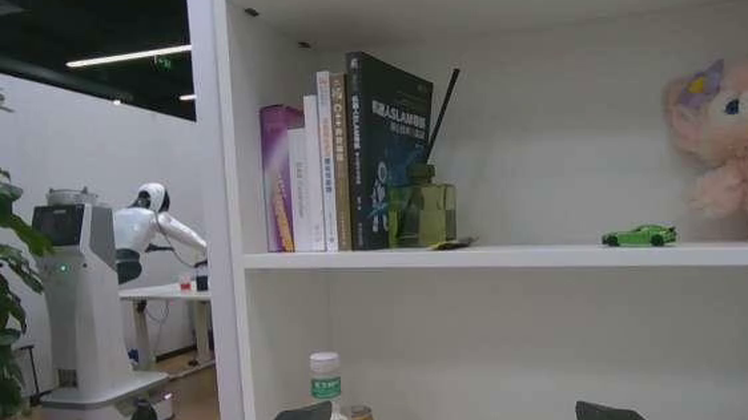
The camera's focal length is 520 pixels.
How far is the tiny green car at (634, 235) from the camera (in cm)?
57.0
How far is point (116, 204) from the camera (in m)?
4.19
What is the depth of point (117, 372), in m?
2.78
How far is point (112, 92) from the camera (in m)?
6.64
